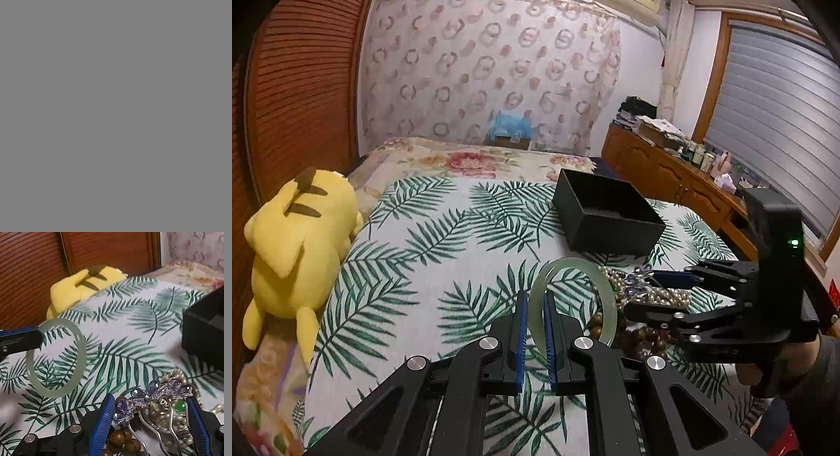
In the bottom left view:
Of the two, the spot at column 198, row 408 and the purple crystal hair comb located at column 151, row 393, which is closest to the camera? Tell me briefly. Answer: Closer: the spot at column 198, row 408
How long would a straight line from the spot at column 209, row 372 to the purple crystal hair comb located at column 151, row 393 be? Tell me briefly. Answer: 83 mm or so.
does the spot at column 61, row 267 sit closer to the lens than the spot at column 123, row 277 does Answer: No.
